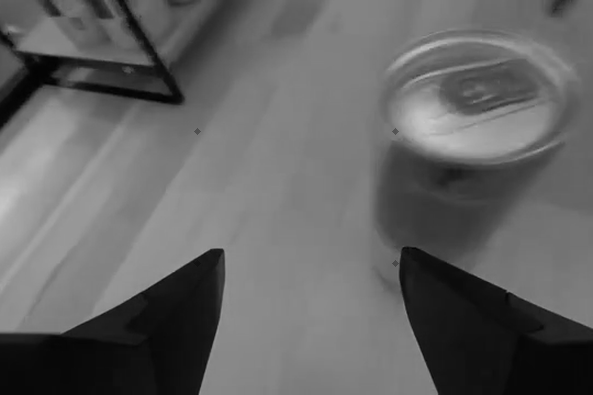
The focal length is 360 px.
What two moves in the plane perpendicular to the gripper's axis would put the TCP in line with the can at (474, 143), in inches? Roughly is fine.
Right: 2 in and up: 1 in
